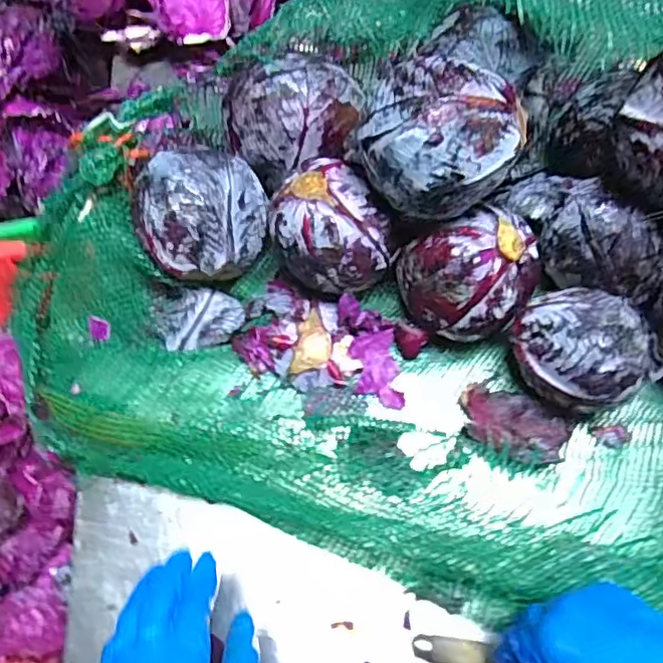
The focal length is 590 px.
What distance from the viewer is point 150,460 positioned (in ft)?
1.581

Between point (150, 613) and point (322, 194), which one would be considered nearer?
point (150, 613)

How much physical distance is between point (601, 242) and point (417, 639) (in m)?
0.338

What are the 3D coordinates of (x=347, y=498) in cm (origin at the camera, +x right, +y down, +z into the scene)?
(1.2, 12.9, 45.4)

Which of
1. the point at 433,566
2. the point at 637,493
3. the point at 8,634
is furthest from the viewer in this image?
the point at 8,634

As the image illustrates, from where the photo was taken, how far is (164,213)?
18.93 inches

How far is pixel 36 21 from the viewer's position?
0.862m

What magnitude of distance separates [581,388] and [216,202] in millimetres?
324

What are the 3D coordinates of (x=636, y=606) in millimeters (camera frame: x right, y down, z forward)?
(182, 164, 351)

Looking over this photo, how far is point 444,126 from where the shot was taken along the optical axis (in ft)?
1.324

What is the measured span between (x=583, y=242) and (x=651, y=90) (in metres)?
0.117

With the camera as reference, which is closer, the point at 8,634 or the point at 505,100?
the point at 505,100

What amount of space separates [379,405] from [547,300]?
0.164m

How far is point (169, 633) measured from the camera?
1.121ft

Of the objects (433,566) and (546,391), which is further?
(546,391)

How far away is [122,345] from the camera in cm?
53.5

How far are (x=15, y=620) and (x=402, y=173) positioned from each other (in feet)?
2.543

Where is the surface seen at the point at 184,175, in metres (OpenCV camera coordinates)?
(-0.120, -0.128, 0.481)

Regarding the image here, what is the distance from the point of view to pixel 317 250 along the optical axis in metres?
0.478

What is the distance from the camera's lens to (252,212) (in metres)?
0.505

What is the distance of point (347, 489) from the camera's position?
1.497 ft

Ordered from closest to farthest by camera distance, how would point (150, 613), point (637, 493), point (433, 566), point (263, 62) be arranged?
point (150, 613)
point (433, 566)
point (637, 493)
point (263, 62)

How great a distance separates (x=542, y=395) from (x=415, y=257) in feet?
0.498
